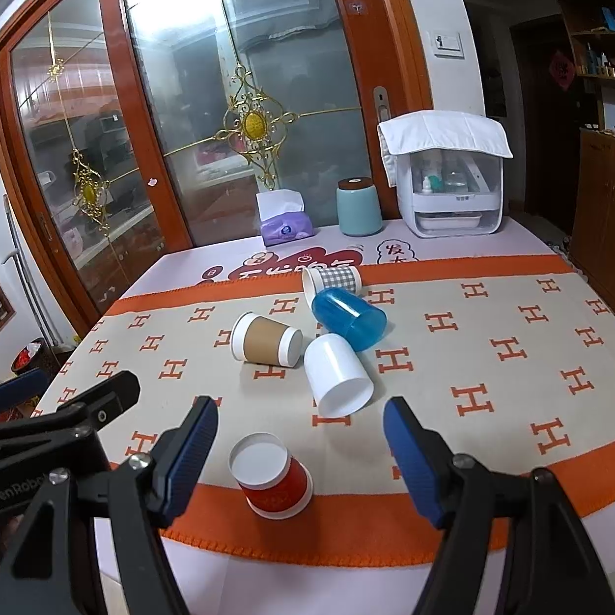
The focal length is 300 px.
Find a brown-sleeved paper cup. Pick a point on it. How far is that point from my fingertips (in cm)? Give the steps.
Where the fingertips would meet: at (303, 404), depth ≈ 12.9 cm
Brown-sleeved paper cup: at (259, 339), depth ≈ 39.7 cm
Ahead = object depth - fingertip depth = 39.7 - 12.9 = 26.8 cm
Right of the fingertips ≈ -5.6 cm
Down from the fingertips ≈ -1.3 cm
Straight-line distance = √(ahead² + right² + down²) = √(26.8² + (-5.6)² + (-1.3)²) = 27.4 cm
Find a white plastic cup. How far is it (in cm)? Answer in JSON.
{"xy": [341, 386], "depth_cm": 30.8}
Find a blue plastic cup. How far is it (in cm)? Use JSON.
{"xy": [347, 315], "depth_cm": 39.3}
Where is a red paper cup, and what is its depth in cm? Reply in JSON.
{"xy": [275, 483], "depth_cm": 21.9}
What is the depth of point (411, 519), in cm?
22.3
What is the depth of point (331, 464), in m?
0.29
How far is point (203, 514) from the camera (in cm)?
26.2
